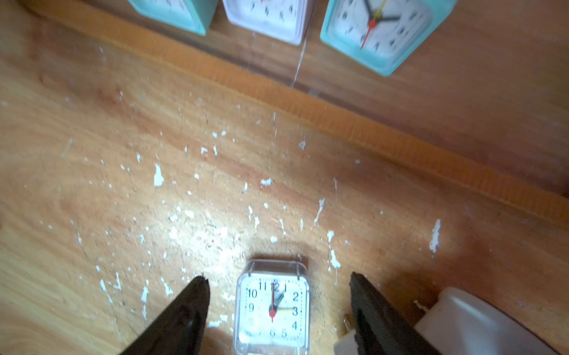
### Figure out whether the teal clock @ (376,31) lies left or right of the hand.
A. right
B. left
A

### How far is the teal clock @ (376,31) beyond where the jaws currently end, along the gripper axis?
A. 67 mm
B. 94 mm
B

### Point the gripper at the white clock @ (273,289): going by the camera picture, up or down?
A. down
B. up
A

